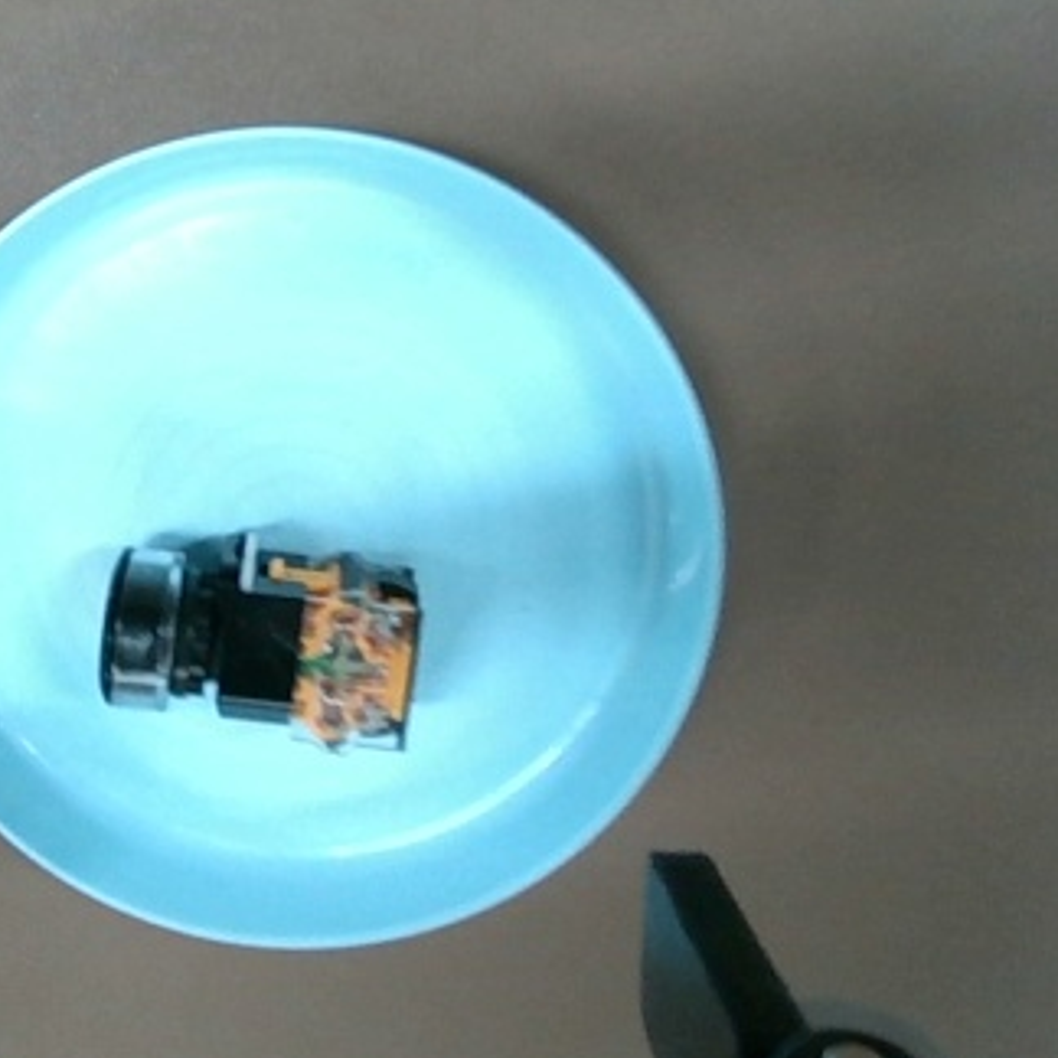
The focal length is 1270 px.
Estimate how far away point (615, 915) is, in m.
0.31
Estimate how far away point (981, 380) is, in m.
0.28
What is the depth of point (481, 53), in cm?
26.9
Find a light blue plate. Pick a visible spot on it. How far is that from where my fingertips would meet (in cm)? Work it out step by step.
Where the fingertips would meet: at (270, 920), depth ~ 16.4 cm
Light blue plate: at (315, 337), depth ~ 27.9 cm
Forward = object depth - fingertip depth = 27.9 - 16.4 = 11.5 cm
Right of the fingertips ~ 0.3 cm
Down from the fingertips ~ -8.5 cm
Total distance = sqrt(forward**2 + right**2 + down**2) = sqrt(11.5**2 + 0.3**2 + (-8.5)**2) = 14.3 cm
